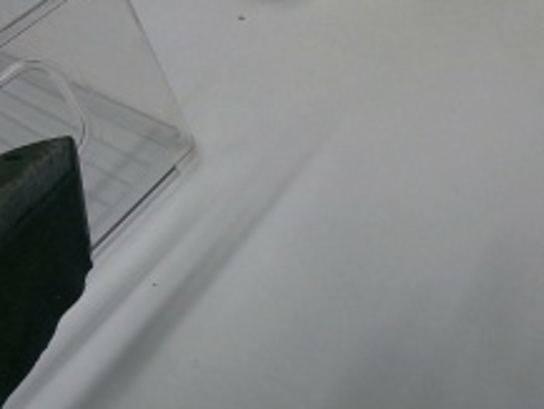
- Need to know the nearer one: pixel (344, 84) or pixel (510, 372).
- Pixel (510, 372)
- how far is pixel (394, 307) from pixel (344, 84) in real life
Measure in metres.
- ~0.098m
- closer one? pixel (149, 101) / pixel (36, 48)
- Pixel (36, 48)
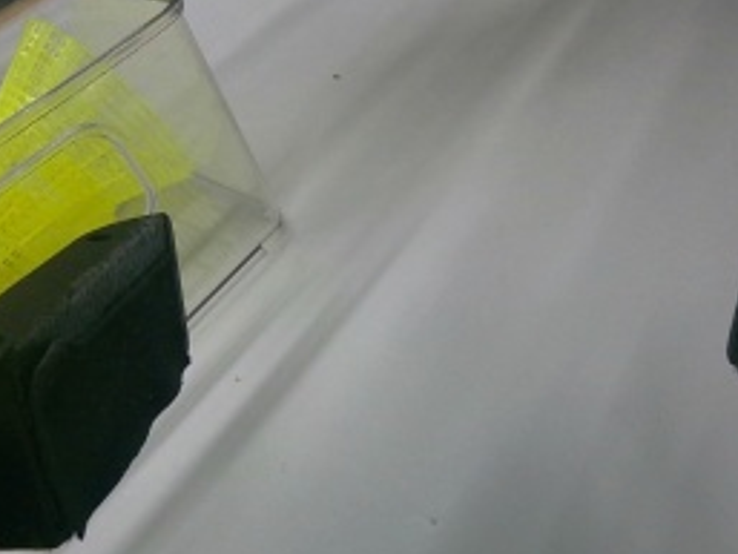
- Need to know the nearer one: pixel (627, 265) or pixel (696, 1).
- Pixel (627, 265)
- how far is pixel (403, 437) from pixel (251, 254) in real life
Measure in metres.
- ~0.084m
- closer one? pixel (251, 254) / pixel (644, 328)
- Pixel (644, 328)
